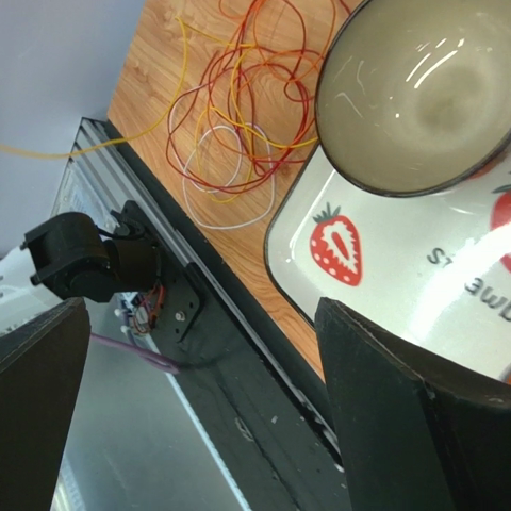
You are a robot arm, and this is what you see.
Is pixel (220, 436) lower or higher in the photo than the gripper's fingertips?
Lower.
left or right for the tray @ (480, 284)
Right.
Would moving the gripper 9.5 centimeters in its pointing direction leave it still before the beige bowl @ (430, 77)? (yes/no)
Yes.
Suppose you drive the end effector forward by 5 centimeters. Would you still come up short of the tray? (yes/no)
Yes.
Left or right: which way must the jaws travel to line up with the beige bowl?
Right.
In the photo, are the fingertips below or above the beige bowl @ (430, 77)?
Below.
